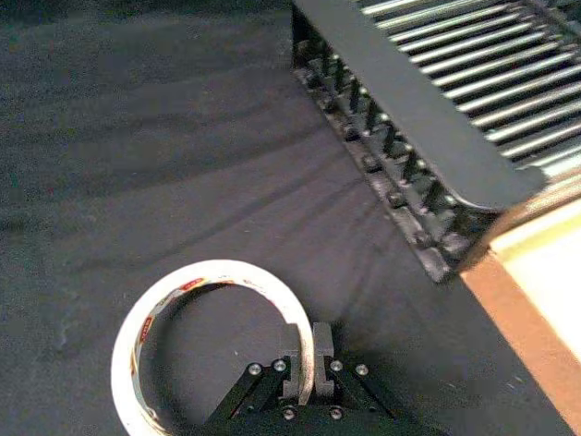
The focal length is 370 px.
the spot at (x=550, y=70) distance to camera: 29.0 cm.
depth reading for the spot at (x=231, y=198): 24.7 cm.
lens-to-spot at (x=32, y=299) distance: 21.7 cm.
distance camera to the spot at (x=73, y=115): 30.4 cm.
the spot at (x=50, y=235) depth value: 24.2 cm.
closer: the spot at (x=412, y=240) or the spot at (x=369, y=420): The spot at (x=369, y=420).
